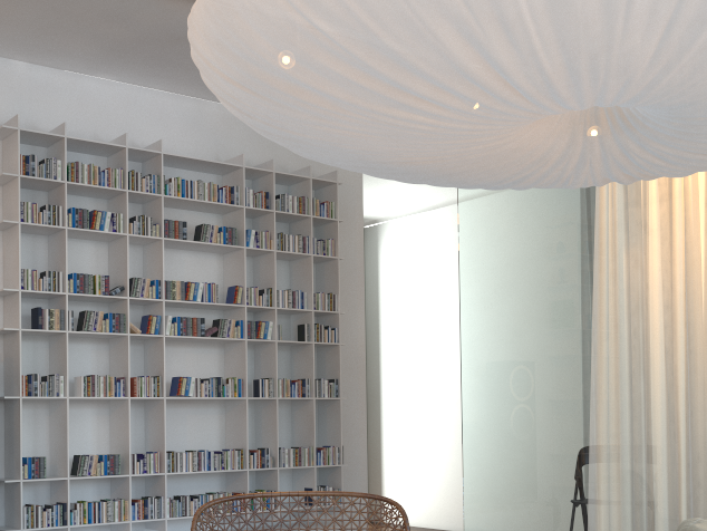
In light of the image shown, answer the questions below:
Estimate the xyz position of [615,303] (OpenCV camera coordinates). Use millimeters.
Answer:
(830, 127, 3199)

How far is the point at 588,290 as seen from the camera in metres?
3.28

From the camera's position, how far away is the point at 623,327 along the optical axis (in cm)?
316

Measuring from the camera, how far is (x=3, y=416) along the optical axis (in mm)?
4753

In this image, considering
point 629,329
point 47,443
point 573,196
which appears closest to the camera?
point 629,329

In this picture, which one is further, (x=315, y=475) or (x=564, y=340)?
(x=315, y=475)

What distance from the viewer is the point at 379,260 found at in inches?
362

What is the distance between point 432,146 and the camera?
189 cm

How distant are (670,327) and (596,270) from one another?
1.11 ft

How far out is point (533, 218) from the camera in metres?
3.50

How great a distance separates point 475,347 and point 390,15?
233 centimetres

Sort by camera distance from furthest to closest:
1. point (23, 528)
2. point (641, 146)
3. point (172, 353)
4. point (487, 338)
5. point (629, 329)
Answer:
point (172, 353) → point (23, 528) → point (487, 338) → point (629, 329) → point (641, 146)

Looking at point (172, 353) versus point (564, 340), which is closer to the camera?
point (564, 340)

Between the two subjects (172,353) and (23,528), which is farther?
(172,353)

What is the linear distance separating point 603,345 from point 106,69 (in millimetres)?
3198

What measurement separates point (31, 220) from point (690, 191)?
312cm

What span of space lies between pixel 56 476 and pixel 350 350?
6.97ft

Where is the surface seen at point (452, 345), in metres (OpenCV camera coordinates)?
(0.83, 0.68, 8.37)

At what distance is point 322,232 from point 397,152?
4.18m

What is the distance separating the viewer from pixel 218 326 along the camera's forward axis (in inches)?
213

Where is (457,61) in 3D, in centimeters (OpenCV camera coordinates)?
(15, -30, 152)

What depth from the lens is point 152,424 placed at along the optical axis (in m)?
5.17

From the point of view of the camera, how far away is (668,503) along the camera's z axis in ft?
9.74
